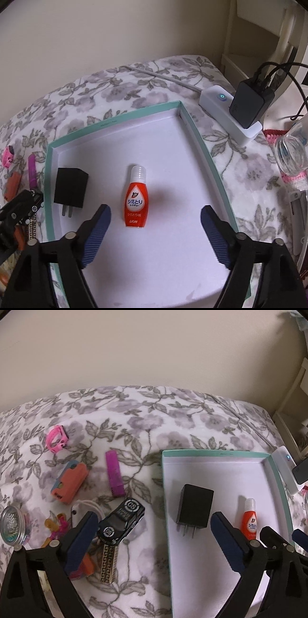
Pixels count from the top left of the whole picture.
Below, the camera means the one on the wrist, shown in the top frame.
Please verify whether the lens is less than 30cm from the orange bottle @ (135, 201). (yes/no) Yes
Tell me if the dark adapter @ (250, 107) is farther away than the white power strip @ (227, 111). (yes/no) No
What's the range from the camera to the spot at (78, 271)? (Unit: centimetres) 4.2cm
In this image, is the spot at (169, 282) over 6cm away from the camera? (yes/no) Yes
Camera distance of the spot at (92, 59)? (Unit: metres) 0.321m
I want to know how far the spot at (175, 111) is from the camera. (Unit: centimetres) 22.8cm
